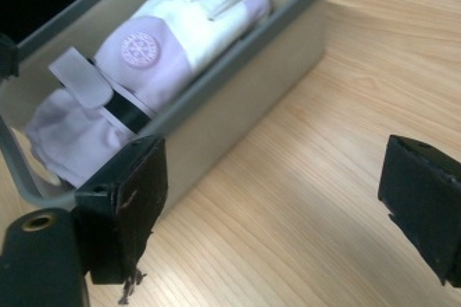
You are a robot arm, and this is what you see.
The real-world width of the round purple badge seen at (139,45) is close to 2.9 cm.
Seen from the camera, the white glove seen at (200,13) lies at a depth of 25.0 cm.
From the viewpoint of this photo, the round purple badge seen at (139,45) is 24.3 cm away.
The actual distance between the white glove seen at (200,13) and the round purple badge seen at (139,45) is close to 5.7 cm.
